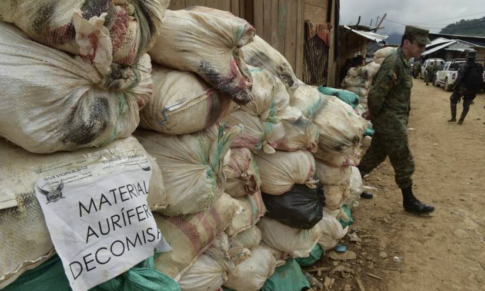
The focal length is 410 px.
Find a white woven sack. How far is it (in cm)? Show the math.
Position in the image: (191, 166)
Opposite edges: (185, 213), (194, 133)
Apparent size = √((194 − 185)² + (213 − 133)²) = 81 px
True size ≈ 36.3 cm
Distance = focal length × true size / apparent size = 410 × 36.3 / 81 = 183.7 cm
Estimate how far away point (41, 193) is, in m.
1.436
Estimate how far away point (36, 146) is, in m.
1.430
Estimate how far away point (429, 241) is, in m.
3.543
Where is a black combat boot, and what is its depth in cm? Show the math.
Position in the image: (414, 203)
Opposite edges: (401, 190), (430, 213)
Apparent size = √((430 − 401)² + (213 − 190)²) = 37 px
True size ≈ 35.2 cm
Distance = focal length × true size / apparent size = 410 × 35.2 / 37 = 390.1 cm
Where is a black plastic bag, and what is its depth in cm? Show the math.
Position in the image: (297, 206)
Opposite edges: (266, 208), (324, 204)
Apparent size = √((324 − 266)² + (208 − 204)²) = 58 px
True size ≈ 37.6 cm
Distance = focal length × true size / apparent size = 410 × 37.6 / 58 = 265.8 cm
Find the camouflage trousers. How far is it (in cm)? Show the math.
Position in the image: (394, 156)
Opposite edges: (370, 146), (414, 171)
Apparent size = √((414 − 370)² + (171 − 146)²) = 51 px
True size ≈ 48.4 cm
Distance = focal length × true size / apparent size = 410 × 48.4 / 51 = 389.1 cm
